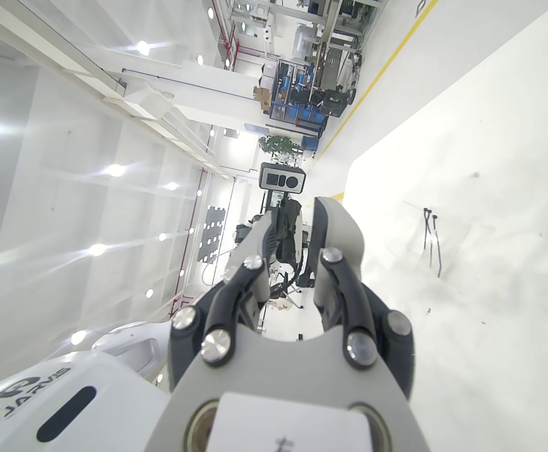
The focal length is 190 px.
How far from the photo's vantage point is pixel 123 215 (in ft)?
19.670

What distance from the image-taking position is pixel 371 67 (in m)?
2.782

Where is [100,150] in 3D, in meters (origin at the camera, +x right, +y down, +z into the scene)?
(-5.355, -1.722, 5.386)

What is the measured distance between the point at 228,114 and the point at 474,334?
642.8 centimetres

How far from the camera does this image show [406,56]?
6.151 feet

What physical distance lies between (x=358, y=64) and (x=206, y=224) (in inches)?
310.13

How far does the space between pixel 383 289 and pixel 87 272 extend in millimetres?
7511

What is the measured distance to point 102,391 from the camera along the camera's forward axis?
0.984 ft

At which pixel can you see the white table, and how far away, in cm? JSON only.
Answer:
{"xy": [471, 343], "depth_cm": 22.2}

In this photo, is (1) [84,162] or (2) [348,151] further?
(1) [84,162]

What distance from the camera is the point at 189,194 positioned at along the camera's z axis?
337.14 inches

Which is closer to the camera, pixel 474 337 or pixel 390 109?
pixel 474 337

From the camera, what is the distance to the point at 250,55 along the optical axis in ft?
25.108

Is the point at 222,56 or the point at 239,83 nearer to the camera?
the point at 239,83

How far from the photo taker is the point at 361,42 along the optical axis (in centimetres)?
341.4

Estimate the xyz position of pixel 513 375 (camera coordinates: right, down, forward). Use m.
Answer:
(0.213, 0.156, 0.179)

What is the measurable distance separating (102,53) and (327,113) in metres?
6.121

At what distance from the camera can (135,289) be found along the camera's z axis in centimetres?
638.7
